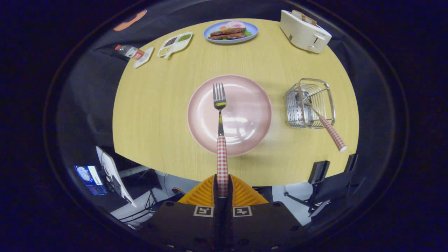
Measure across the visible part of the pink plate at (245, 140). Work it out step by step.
True size ≈ 20.1 cm
Edge pixels: (187, 108), (271, 122)
Size in the image = √((271 - 187)² + (122 - 108)²) = 85 px
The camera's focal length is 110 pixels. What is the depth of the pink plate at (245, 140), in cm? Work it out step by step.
Depth = focal length × true size / size in the image = 110 × 20.1 / 85 = 26.0 cm
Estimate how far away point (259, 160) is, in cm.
25.6
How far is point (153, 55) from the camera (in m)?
0.342
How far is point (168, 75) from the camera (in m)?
0.311
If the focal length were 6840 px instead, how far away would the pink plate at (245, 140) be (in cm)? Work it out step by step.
Depth = focal length × true size / size in the image = 6840 × 20.1 / 85 = 1617.5 cm
